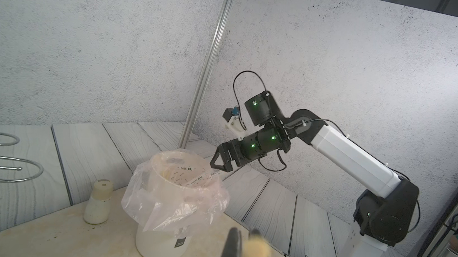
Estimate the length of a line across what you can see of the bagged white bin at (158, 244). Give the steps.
True size ≈ 20.8 cm
Edges: (135, 170), (199, 232)
Apparent size = √((199 − 135)² + (232 − 170)²) = 89 px
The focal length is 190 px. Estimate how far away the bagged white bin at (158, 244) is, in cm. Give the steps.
Distance from the camera = focal length × true size ÷ apparent size = 190 × 20.8 ÷ 89 = 44.4 cm
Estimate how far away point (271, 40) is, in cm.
76.9
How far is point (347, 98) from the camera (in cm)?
67.5
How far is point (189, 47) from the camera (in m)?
0.77
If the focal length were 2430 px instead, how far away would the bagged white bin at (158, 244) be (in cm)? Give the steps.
Distance from the camera = focal length × true size ÷ apparent size = 2430 × 20.8 ÷ 89 = 567.9 cm
